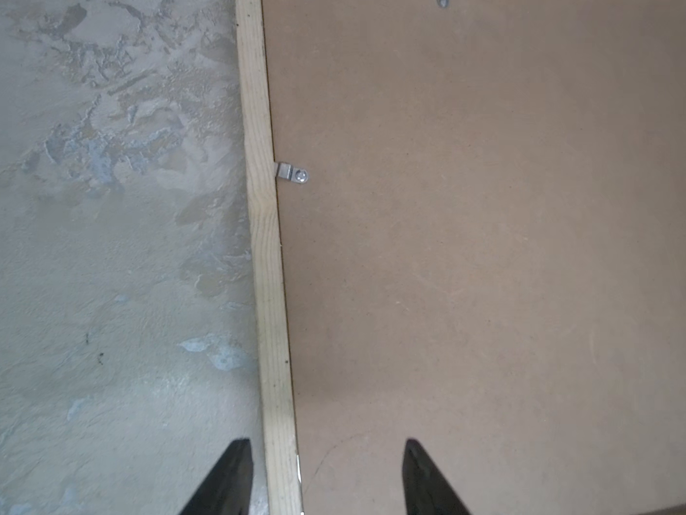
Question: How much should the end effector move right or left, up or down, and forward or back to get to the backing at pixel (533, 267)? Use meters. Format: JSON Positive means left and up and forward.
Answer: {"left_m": -0.128, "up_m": 0.001, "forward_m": 0.116}

